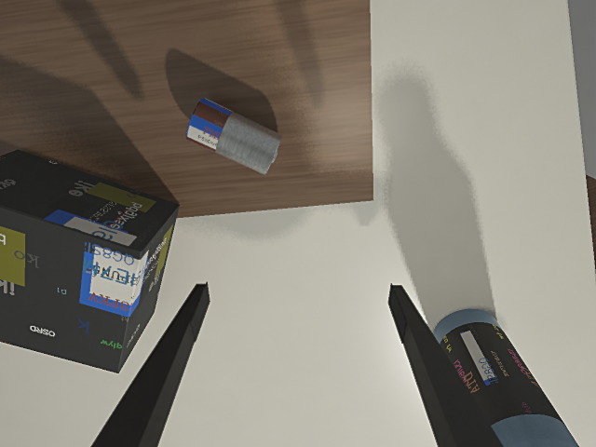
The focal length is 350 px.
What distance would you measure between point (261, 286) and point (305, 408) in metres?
0.15

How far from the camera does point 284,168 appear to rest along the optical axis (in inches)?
8.99

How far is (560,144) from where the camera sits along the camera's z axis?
0.22 meters

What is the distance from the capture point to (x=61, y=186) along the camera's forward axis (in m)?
0.21

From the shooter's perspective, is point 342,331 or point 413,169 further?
point 342,331

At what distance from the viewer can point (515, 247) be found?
0.25 meters

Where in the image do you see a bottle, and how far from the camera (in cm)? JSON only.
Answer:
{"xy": [500, 381], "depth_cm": 22.1}

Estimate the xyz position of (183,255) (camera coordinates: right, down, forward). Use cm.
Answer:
(-8.7, 2.4, 26.5)

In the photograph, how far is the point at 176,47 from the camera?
19.8 cm

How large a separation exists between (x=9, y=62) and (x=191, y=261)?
164 millimetres

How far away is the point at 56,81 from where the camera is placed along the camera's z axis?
209mm

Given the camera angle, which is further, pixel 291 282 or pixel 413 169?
pixel 291 282

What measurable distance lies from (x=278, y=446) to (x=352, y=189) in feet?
1.00

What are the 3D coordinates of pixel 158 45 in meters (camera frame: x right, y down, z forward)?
(-0.079, -0.101, 0.197)

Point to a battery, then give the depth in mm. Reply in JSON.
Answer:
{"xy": [233, 136], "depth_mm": 194}

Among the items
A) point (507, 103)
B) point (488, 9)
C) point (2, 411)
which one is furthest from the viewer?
point (2, 411)

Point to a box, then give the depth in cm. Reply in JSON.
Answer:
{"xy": [77, 261], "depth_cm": 19.3}

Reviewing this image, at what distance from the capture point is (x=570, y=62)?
7.68 inches

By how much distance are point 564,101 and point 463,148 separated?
6.0 cm

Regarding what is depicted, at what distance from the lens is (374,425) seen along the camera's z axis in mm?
352
